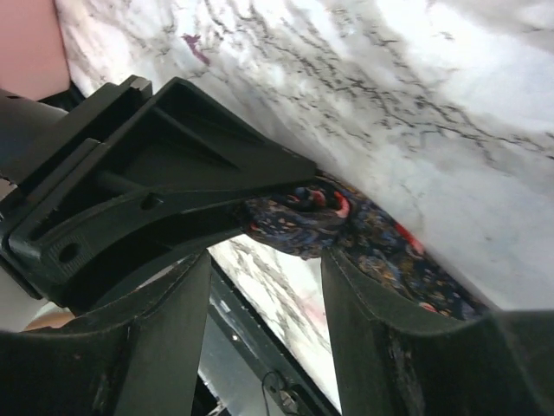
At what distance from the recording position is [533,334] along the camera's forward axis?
33mm

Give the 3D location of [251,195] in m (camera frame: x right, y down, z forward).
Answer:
(-0.013, -0.007, 0.155)

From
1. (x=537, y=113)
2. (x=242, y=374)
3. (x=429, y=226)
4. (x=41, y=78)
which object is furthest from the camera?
(x=242, y=374)

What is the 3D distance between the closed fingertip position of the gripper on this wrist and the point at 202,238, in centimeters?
3.9

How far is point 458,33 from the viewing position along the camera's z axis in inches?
4.04

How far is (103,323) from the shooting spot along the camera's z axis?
7.2 cm

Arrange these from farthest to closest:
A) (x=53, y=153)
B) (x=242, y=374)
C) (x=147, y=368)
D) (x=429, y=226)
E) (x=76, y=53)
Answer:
(x=242, y=374) → (x=76, y=53) → (x=429, y=226) → (x=53, y=153) → (x=147, y=368)

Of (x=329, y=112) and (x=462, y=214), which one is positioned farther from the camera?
(x=329, y=112)

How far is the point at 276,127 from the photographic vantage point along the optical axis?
0.610ft

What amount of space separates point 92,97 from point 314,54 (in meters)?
0.095

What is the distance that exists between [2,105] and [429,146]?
0.579 feet

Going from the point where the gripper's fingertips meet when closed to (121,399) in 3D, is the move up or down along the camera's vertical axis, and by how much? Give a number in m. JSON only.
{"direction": "down", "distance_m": 0.017}

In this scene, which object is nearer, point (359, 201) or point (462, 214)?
point (462, 214)

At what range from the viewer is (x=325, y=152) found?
0.550 ft

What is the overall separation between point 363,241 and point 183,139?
9.7cm

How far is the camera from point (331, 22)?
13.2 centimetres

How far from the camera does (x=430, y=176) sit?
13.2 cm

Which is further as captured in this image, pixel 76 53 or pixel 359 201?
pixel 76 53

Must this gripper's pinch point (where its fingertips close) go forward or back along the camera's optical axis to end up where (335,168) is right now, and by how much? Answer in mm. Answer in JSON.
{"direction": "forward", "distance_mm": 19}

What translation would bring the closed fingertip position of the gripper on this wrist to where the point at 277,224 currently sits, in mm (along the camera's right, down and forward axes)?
(5, -13, 11)

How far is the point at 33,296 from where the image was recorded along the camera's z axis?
0.149 metres

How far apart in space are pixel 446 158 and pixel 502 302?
6.3 centimetres

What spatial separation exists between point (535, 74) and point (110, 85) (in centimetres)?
15.5

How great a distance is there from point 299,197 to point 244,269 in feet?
0.537

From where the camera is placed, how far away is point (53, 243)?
10.4 centimetres

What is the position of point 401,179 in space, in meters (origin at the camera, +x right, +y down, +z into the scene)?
(0.051, -0.013, 0.143)

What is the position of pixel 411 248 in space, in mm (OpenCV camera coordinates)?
(59, 17, 152)
